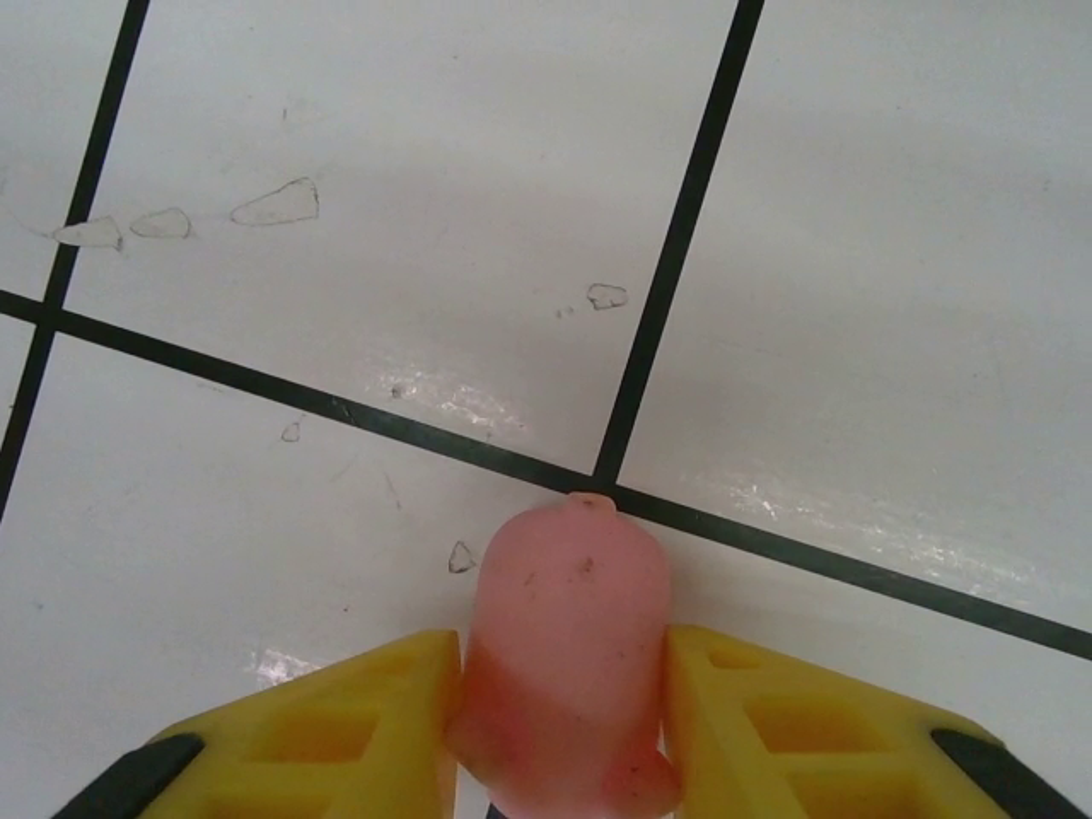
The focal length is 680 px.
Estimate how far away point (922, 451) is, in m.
0.104
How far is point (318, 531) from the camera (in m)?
0.112
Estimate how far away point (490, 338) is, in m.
0.110
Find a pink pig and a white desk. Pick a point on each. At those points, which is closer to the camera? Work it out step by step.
Pink pig: pixel (572, 598), depth: about 8.2 cm
White desk: pixel (342, 171), depth: about 11.2 cm
Comparison: 8.2 < 11.2
Closer to the camera: pink pig
